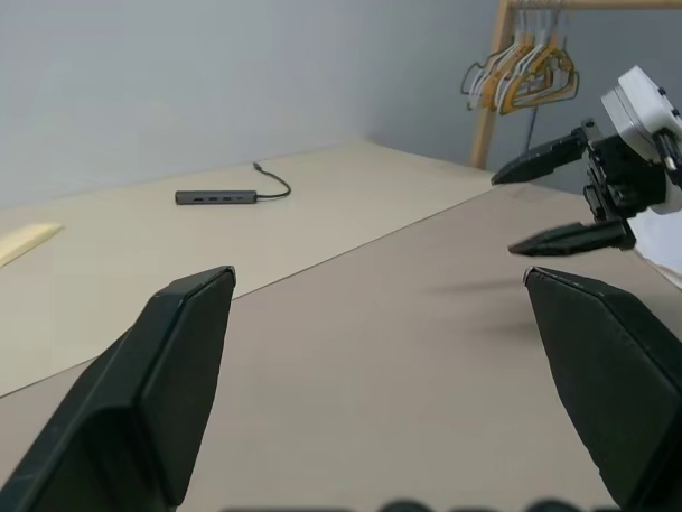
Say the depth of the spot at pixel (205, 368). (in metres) 0.081 metres or so.
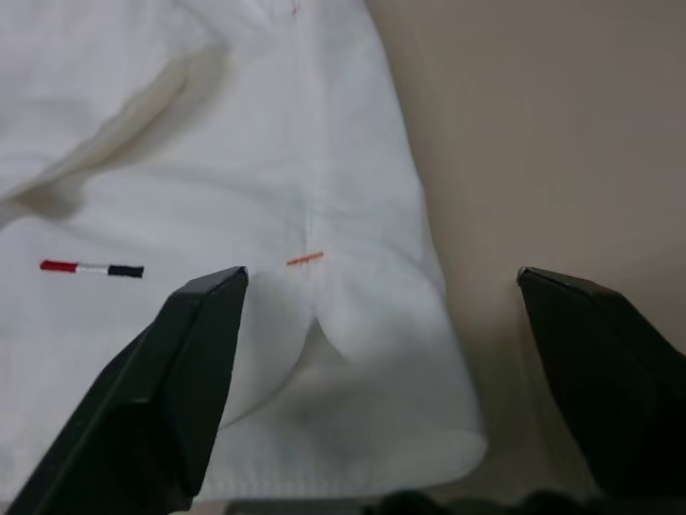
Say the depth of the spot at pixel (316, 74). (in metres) 0.144 metres or so.
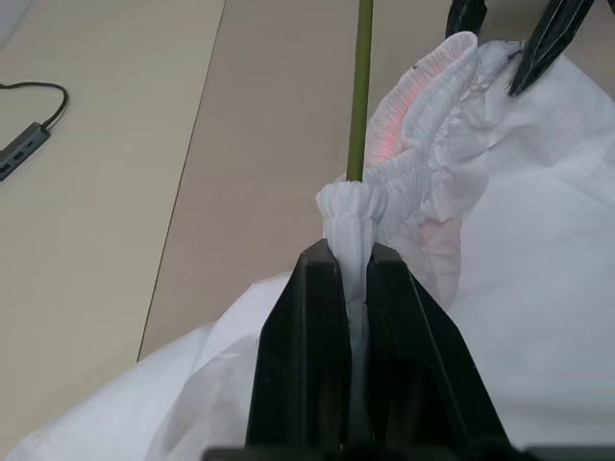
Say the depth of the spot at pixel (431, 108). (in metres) 0.151 metres or so.
